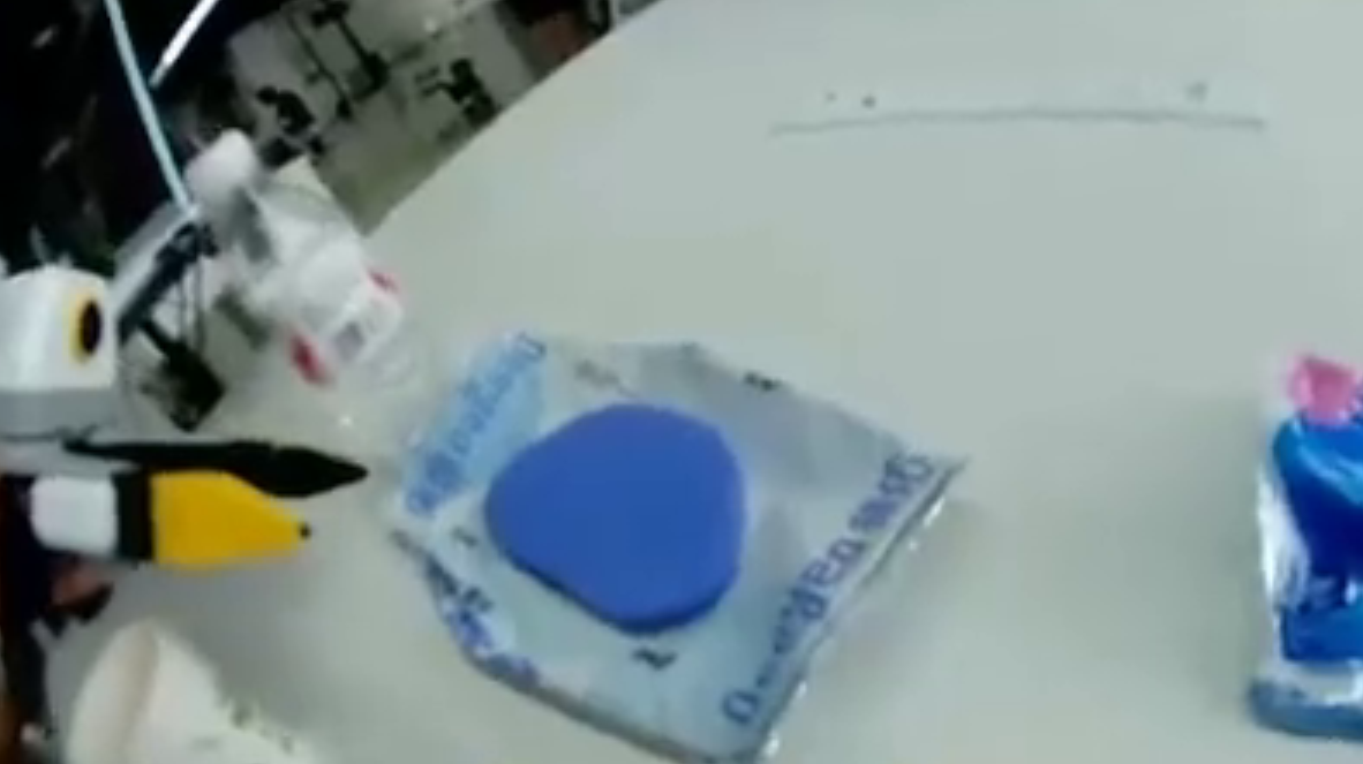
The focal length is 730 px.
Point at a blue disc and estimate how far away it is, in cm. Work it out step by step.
Location: (620, 509)
Edge pixels: (570, 599), (687, 416)
Apparent size = √((687 - 570)² + (599 - 416)²) = 217 px
True size ≈ 7.4 cm
Distance from the camera = focal length · true size / apparent size = 730 · 7.4 / 217 = 24.9 cm
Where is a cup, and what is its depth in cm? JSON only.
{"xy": [160, 734], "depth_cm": 16.5}
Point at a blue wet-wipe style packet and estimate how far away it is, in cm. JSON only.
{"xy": [845, 492], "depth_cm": 20.5}
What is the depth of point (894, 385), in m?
0.241
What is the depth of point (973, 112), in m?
0.345
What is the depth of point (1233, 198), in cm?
22.7
